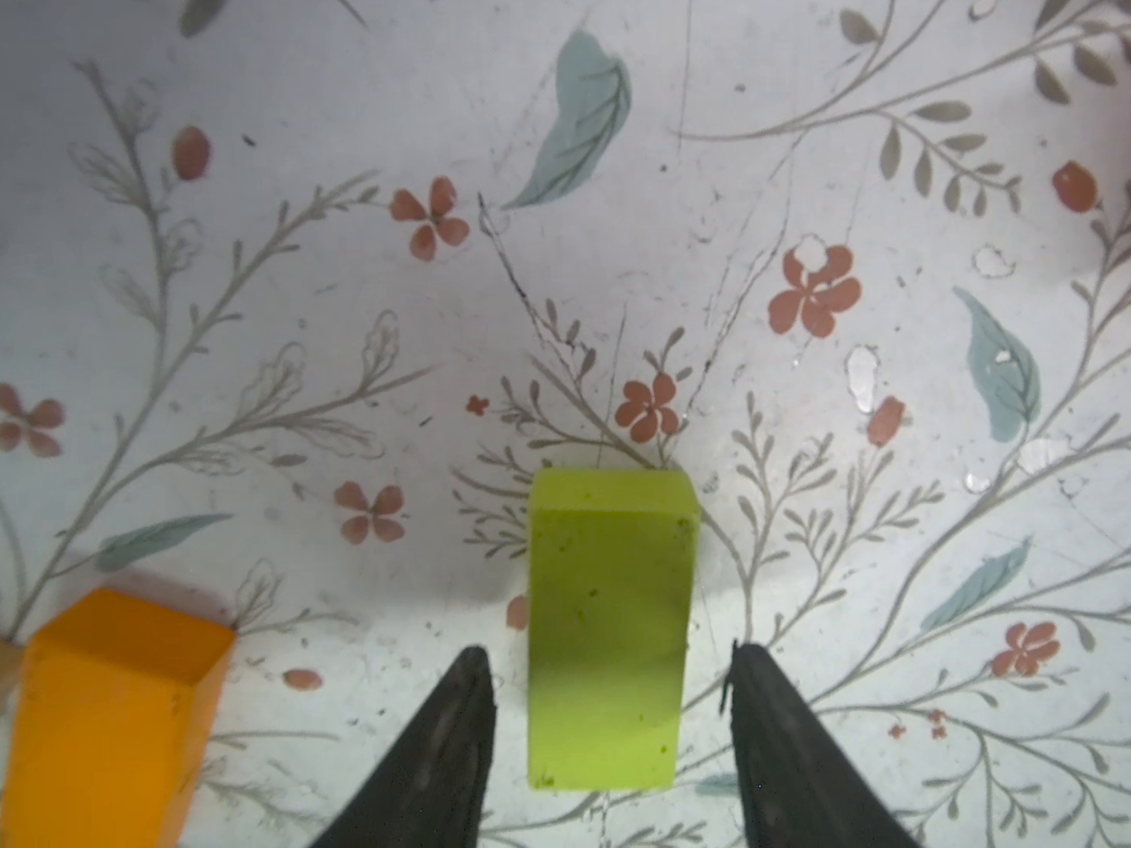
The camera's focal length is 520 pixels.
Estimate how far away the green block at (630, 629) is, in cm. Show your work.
Actual size ≈ 2.8 cm
Edges: (529, 629), (687, 630)
Size in the image = sqrt((687 - 529)^2 + (630 - 629)^2) = 158 px
Depth = focal length * actual size / size in the image = 520 * 2.8 / 158 = 9.2 cm
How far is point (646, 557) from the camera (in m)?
0.090
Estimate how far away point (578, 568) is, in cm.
9.0
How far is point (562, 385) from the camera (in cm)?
9.8
